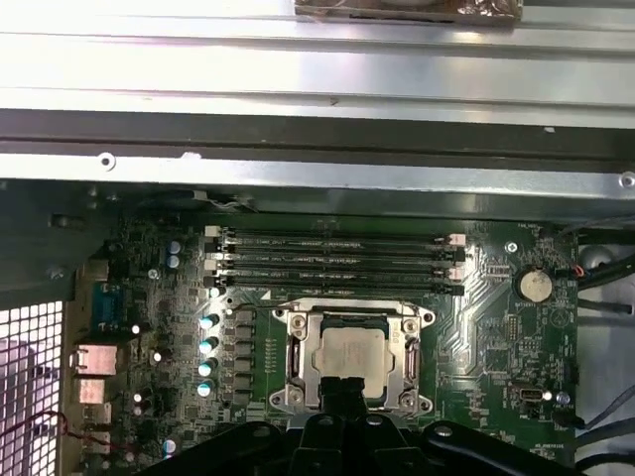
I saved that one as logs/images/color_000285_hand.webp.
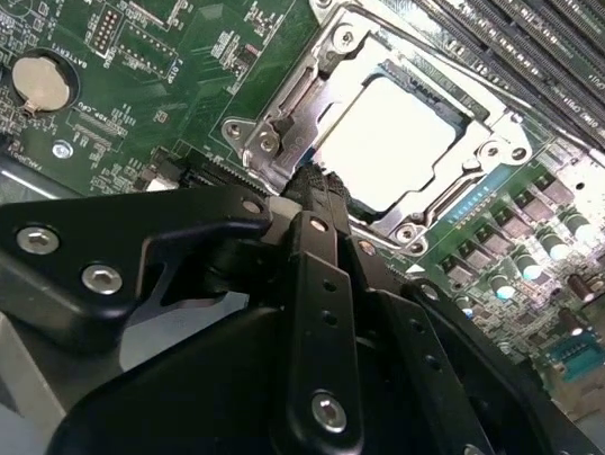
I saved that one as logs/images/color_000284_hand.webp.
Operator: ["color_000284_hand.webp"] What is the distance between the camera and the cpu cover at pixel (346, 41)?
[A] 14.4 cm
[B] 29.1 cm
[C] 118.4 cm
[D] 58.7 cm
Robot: A
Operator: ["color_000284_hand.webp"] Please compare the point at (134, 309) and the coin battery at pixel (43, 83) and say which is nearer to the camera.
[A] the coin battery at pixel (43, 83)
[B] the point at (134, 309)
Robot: B
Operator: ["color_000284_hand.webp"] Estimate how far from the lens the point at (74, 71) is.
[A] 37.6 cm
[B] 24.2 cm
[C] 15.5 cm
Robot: C
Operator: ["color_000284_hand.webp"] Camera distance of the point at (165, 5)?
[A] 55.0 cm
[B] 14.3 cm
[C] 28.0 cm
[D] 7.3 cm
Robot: B
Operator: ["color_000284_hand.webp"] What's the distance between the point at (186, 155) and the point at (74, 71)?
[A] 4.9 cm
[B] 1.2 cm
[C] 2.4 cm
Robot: A
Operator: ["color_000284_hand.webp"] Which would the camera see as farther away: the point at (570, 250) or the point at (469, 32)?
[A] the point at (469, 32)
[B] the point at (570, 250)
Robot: B
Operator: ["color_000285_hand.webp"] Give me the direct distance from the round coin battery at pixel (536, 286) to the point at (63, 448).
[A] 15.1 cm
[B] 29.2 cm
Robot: B
